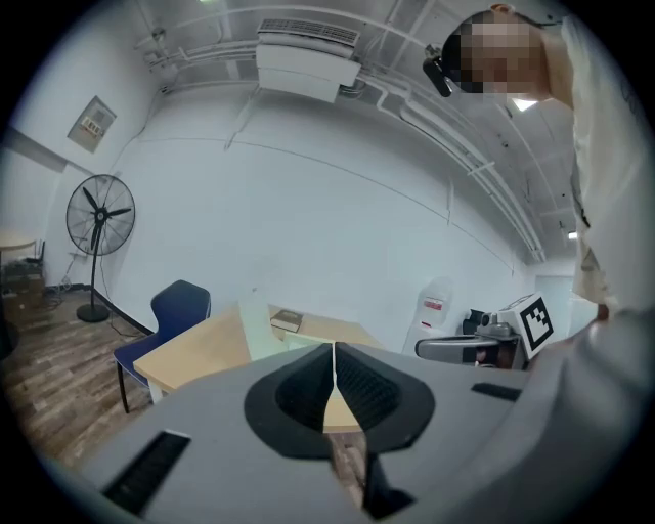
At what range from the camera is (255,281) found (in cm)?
118.2

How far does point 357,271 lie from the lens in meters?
1.357

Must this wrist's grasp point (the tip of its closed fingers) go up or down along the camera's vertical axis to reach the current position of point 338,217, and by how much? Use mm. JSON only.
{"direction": "up", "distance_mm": 467}

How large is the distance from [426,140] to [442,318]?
7.773 feet

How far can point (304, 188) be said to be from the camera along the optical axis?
4.237 feet

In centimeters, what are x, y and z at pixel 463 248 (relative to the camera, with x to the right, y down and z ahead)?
(178.5, -20.7, 167.3)

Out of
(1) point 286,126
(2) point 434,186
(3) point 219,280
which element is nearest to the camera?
(3) point 219,280

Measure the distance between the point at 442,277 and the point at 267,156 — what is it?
2089mm

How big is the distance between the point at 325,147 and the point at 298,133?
1.106 ft

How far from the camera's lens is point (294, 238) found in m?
1.259

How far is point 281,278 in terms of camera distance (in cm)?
122.6

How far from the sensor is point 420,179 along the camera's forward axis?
1.568 m

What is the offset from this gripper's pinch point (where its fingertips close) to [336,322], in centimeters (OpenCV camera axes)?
(4.8, 42.5, 108.5)

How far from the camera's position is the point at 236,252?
1.158 metres

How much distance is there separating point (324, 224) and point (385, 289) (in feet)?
2.695

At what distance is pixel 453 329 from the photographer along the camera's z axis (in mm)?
1602

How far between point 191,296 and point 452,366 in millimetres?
1139

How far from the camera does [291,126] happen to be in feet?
4.229

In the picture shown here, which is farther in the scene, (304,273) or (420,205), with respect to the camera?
(420,205)

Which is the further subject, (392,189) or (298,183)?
(392,189)

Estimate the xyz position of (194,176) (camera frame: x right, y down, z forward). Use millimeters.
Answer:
(-1281, -834, 1076)

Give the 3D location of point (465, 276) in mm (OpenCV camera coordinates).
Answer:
(1818, 177, 1667)

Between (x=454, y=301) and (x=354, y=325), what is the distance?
1.437m

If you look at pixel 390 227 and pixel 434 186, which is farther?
pixel 434 186

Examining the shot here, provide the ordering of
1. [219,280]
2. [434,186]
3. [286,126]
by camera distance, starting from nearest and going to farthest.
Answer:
[219,280], [286,126], [434,186]

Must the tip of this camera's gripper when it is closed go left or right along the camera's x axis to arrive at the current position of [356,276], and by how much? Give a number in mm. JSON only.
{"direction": "right", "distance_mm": 236}

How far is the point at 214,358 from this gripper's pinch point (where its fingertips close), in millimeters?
527
